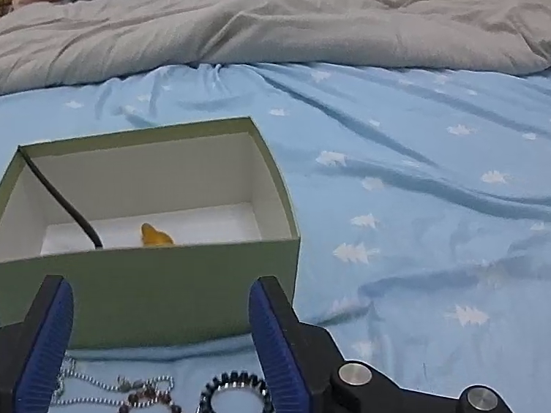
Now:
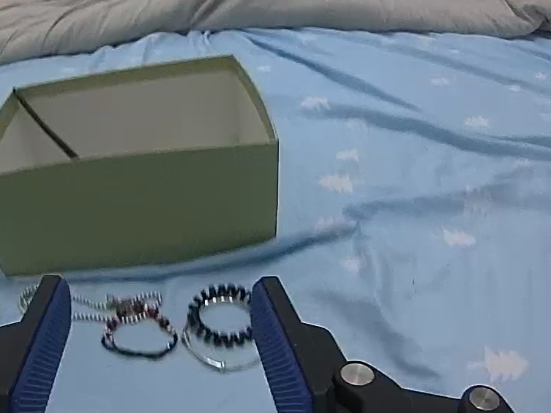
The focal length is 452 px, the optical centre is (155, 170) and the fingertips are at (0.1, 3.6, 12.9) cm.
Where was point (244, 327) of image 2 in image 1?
out of view
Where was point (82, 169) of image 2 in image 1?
[94, 258]
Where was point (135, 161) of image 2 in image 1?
[150, 253]
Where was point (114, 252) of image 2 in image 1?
[125, 332]
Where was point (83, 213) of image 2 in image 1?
[94, 299]
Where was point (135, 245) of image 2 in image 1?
[147, 328]
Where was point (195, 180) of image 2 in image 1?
[211, 272]
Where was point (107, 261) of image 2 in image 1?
[118, 341]
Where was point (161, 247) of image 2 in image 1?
[173, 329]
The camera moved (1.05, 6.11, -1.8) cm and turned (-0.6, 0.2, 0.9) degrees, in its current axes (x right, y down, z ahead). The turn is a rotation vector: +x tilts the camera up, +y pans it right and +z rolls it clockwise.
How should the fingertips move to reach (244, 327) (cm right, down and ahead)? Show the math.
Match in image 1: out of view, so can't triangulate
Estimated depth ≈ 30.8 cm
Right of the camera ≈ 6.4 cm
Down from the camera ≈ 11.3 cm
From the fingertips = (right, down, depth) − fingertips = (6.4, 11.3, 30.8) − (0.1, 3.6, 12.9) = (6.3, 7.7, 17.9) cm
Would the fingertips close on that exact spot? no
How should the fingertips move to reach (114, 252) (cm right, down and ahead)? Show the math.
Match in image 1: (125, 332)
Lens distortion: too large to triangulate
Estimated depth ≈ 36.2 cm
Right of the camera ≈ -3.4 cm
Down from the camera ≈ 6.7 cm
From the fingertips = (right, down, depth) − fingertips = (-3.4, 6.7, 36.2) − (0.1, 3.6, 12.9) = (-3.5, 3.1, 23.3) cm
Would the fingertips close on that exact spot? no
